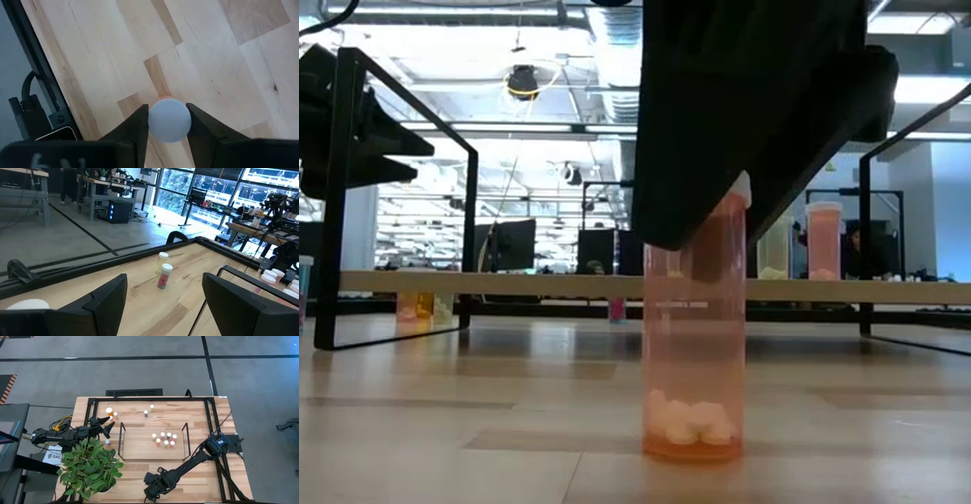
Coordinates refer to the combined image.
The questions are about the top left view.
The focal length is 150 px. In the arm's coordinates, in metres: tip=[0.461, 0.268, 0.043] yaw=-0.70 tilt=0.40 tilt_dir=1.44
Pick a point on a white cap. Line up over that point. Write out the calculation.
White cap: at (169, 120)
Spot straight below the gripper: (164, 110)
Error right in the image ≈ 0.006 m
Error up in the image ≈ -0.001 m
Image right, in the arm's axes = (cos(yaw), sin(yaw)) = (cos(-0.70), sin(-0.70)) = (0.765, -0.644)
Image up, in the arm's axes = (-sin(yaw), cos(yaw)) = (0.644, 0.765)
Move = error right · image right + error up · image up = 0.006 · (0.765, -0.644) + (-0.001) · (0.644, 0.765) = (0.004, -0.005) m
Goal = tip + move = (0.461, 0.268) + (0.004, -0.005) = (0.465, 0.263) m
Length of the move = √(0.004² + (-0.005)²) = 0.006 m
Lined up already (within 0.02 m)? 0.006 < 0.02, so yes
